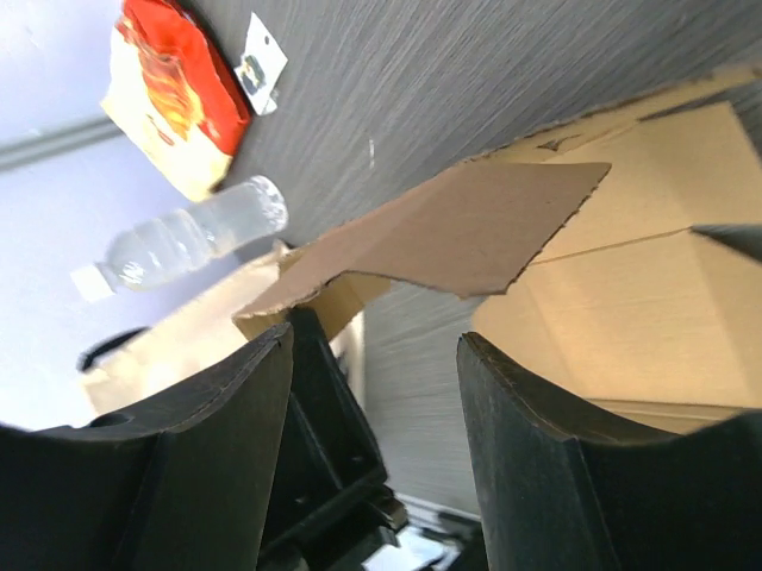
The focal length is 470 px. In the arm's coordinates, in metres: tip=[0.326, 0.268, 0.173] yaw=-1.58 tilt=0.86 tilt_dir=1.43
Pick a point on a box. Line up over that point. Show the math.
Box: at (628, 308)
Spot straight below the gripper: (620, 177)
Offset right in the image ≈ 0.030 m
Offset up in the image ≈ -0.069 m
Image right, in the arm's axes = (cos(yaw), sin(yaw)) = (cos(-1.58), sin(-1.58)) = (-0.009, -1.000)
Image up, in the arm's axes = (-sin(yaw), cos(yaw)) = (1.000, -0.009)
Move = offset right × image right + offset up × image up = 0.030 × (-0.009, -1.000) + (-0.069) × (1.000, -0.009) = (-0.069, -0.029) m
Goal = tip + move = (0.326, 0.268) + (-0.069, -0.029) = (0.257, 0.239) m
Length of the move = √((-0.069)² + (-0.029)²) = 0.075 m
Lined up before the move (within 0.02 m)? 0.075 ≥ 0.02, so no
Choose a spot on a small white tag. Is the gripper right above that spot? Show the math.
Small white tag: at (263, 58)
Spot straight below the gripper: (620, 177)
Offset right in the image ≈ -0.306 m
Offset up in the image ≈ -0.019 m, ignoring height (the point only appears above the landing spot because of the viewpoint)
Image right, in the arm's axes = (cos(yaw), sin(yaw)) = (cos(-1.58), sin(-1.58)) = (-0.009, -1.000)
Image up, in the arm's axes = (-sin(yaw), cos(yaw)) = (1.000, -0.009)
Move = offset right × image right + offset up × image up = -0.306 × (-0.009, -1.000) + (-0.019) × (1.000, -0.009) = (-0.016, 0.306) m
Goal = tip + move = (0.326, 0.268) + (-0.016, 0.306) = (0.310, 0.574) m
Length of the move = √((-0.016)² + 0.306²) = 0.306 m
Lined up (within 0.02 m)? 0.306 ≥ 0.02, so no
